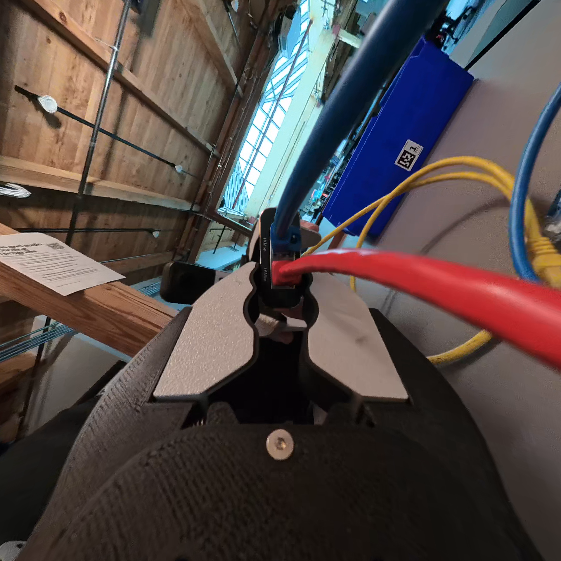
- Depth of the spot at pixel (43,442) from the viewer?
- 30.2 centimetres
- Depth of the spot at pixel (515,427) from the viewer?
- 11.1 centimetres
- Depth of the spot at pixel (44,259) from the viewer?
- 90.2 centimetres
- Depth of the spot at pixel (212,73) from the viewer?
- 403.2 centimetres
- Depth of the spot at pixel (284,22) from the viewer?
- 399.8 centimetres
- Depth of the spot at pixel (157,102) from the viewer?
- 289.5 centimetres
- Estimate the distance between the camera and the spot at pixel (557,242).
- 13.2 centimetres
